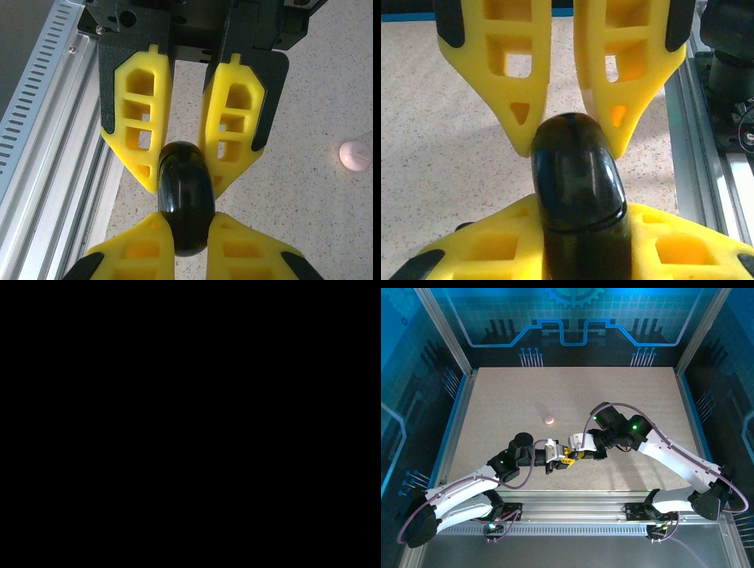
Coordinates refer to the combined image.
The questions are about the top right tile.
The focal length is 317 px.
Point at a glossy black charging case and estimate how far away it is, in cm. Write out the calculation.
Pixel: (578, 176)
Edges: (540, 214), (624, 199)
Span in pixels = √((624 - 540)² + (214 - 199)²) = 85 px
Real span ≈ 1.8 cm
Distance = focal length · real span / span in pixels = 317 · 1.8 / 85 = 6.7 cm
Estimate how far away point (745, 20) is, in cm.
31.6
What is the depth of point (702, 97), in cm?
43.5
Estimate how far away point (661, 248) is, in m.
0.067
